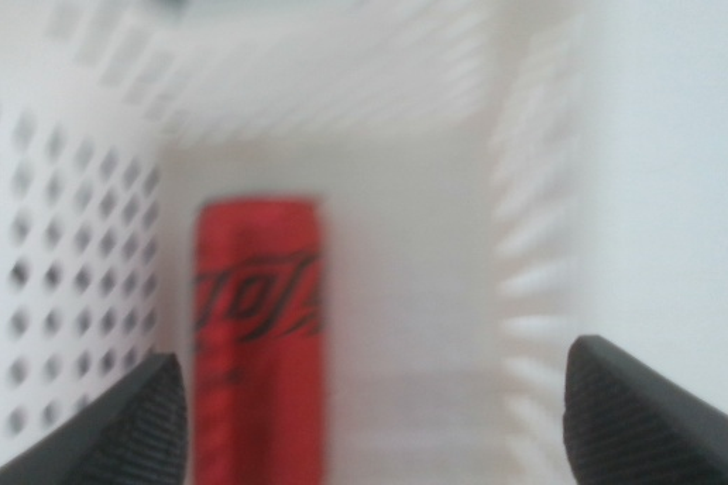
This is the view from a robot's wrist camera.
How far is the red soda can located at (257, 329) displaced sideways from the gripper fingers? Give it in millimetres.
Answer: 41 mm to the left
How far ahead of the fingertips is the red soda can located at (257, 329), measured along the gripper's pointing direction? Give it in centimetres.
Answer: 10.7 cm
